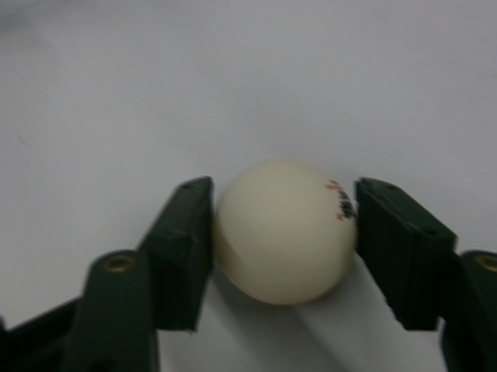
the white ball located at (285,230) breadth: 3.4 centimetres
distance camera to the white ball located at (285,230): 7.6 centimetres
